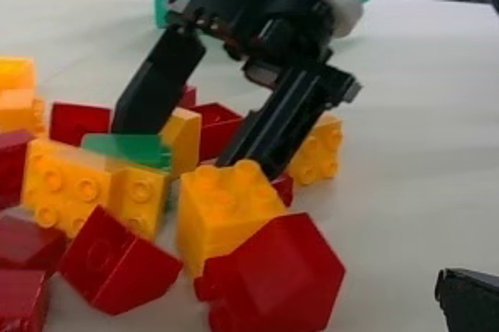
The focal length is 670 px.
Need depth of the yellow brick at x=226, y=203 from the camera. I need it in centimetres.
25.3 cm.
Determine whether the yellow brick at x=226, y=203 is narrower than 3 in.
Yes.
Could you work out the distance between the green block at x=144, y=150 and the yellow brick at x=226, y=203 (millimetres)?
67 mm.
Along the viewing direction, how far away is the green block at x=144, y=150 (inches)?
12.0 in.
